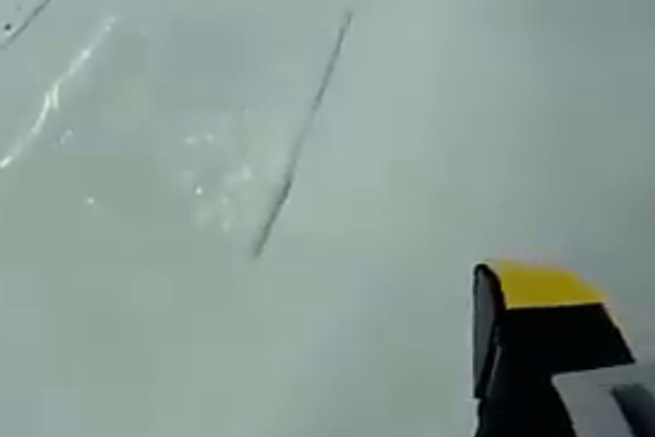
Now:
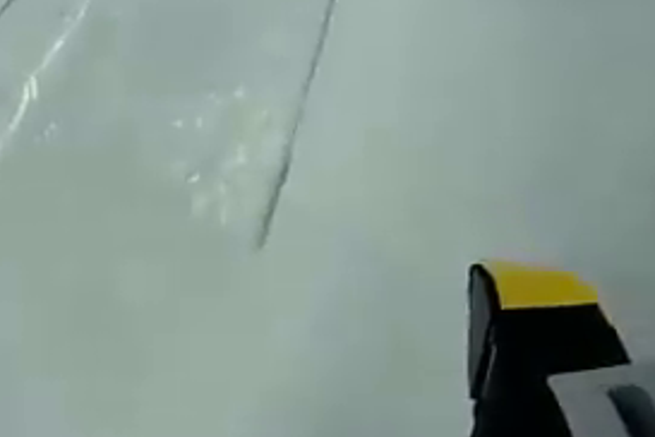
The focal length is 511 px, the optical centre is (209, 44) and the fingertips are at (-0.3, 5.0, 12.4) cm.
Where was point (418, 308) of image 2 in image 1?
[418, 324]
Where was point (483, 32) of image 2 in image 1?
[487, 65]
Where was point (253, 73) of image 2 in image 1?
[265, 95]
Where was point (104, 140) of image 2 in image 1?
[119, 150]
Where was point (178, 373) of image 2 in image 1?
[173, 375]
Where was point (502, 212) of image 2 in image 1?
[498, 229]
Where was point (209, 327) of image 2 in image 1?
[206, 333]
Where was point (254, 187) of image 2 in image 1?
[256, 201]
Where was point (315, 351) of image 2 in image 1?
[311, 359]
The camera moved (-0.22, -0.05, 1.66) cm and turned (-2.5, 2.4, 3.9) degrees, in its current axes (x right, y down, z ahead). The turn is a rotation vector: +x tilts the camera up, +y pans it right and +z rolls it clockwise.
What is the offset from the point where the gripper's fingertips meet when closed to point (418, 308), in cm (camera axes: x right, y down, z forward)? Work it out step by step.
Match in image 1: (418, 324)
Lens distortion: too large to triangulate
Estimated depth ~ 16.6 cm
Right of the camera ~ 8.1 cm
Down from the camera ~ 10.2 cm
From the fingertips = (right, down, depth) - fingertips = (8.1, 10.2, 16.6) - (-0.3, 5.0, 12.4) = (8.4, 5.2, 4.2) cm
Between the fingers? no
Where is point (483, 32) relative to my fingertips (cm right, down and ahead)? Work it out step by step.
Match in image 1: (487, 65)
Lens distortion: too large to triangulate
Estimated depth ~ 23.6 cm
Right of the camera ~ 14.1 cm
Down from the camera ~ -0.6 cm
From the fingertips = (right, down, depth) - fingertips = (14.1, -0.6, 23.6) - (-0.3, 5.0, 12.4) = (14.4, -5.6, 11.2) cm
Between the fingers? no
